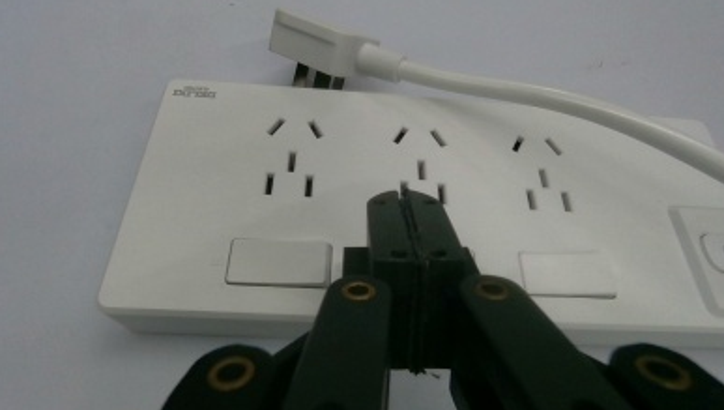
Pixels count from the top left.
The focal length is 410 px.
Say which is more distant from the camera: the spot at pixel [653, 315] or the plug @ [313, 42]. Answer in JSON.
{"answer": "plug @ [313, 42]"}
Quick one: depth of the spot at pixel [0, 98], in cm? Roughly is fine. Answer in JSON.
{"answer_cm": 17}
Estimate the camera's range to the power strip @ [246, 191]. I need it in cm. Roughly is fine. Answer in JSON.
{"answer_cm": 13}
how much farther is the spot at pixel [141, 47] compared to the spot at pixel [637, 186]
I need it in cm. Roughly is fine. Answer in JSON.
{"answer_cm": 4}
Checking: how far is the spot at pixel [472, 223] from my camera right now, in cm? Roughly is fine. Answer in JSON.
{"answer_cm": 13}
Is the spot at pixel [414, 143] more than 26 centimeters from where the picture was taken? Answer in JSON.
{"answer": false}
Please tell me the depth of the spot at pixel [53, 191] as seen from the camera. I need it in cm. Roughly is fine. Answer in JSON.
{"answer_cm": 15}
